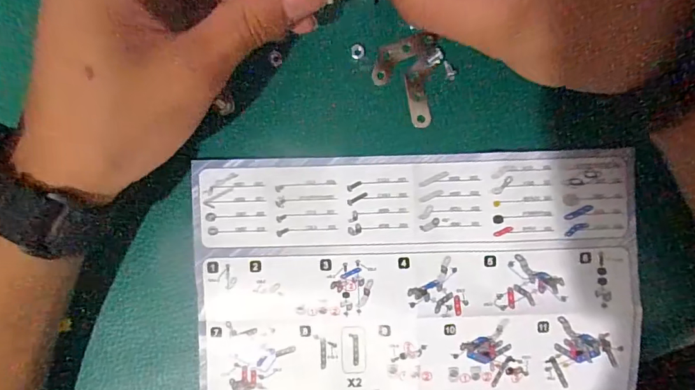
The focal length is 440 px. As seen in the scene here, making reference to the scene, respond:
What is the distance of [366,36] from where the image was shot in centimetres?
22.9

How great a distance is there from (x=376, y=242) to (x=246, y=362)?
92mm

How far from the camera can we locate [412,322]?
22.4 centimetres

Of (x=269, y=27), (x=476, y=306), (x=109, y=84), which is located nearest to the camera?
(x=109, y=84)

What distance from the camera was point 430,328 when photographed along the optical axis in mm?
224

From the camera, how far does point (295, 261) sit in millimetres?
229

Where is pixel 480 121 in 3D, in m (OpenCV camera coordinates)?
(0.067, -0.038, 0.227)

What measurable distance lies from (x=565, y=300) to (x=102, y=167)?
8.71 inches

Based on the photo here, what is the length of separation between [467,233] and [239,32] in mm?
142

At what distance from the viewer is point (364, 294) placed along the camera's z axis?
22.5 cm

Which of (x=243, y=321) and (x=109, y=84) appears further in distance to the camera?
(x=243, y=321)

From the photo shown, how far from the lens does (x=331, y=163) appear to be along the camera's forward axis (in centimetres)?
23.2

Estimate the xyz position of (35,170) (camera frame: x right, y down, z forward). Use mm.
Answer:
(-115, -9, 164)

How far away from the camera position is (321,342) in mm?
227

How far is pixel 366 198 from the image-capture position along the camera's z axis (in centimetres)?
23.0

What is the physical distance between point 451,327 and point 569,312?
61mm

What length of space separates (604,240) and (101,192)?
0.23m

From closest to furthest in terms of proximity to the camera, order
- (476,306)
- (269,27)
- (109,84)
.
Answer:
(109,84)
(269,27)
(476,306)

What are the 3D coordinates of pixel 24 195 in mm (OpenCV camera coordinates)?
(-118, 0, 164)

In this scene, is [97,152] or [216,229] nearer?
[97,152]

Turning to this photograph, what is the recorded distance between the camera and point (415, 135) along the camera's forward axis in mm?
231

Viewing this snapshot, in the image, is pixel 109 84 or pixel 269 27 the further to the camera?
pixel 269 27
